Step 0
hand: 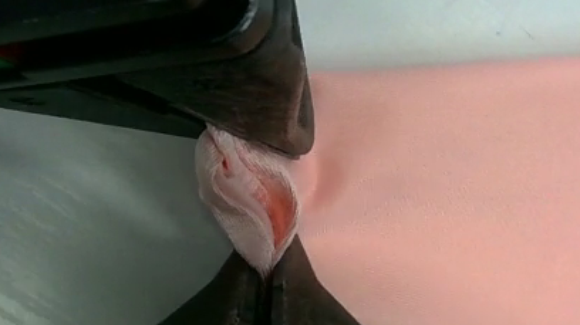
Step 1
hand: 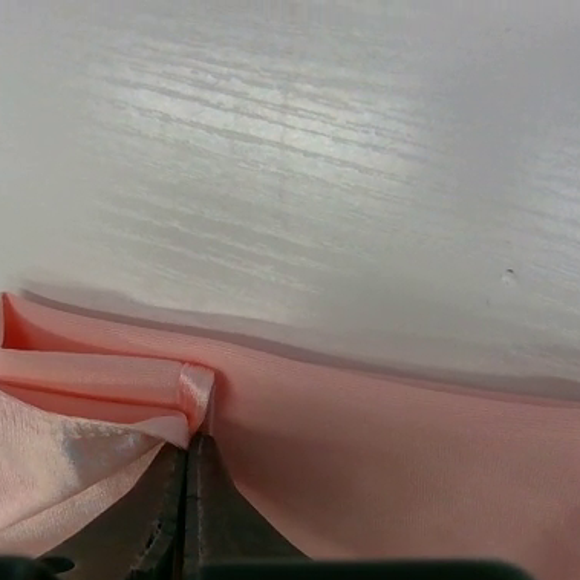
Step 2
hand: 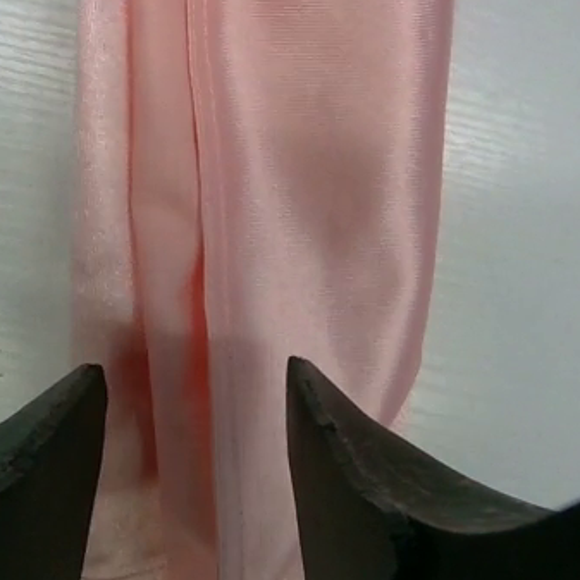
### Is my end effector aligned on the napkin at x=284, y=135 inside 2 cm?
No.

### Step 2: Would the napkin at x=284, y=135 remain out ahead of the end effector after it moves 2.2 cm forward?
Yes.

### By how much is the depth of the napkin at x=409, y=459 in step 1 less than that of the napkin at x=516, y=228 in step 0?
4.4 cm.

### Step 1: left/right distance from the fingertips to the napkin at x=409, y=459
Right: 4.7 cm.

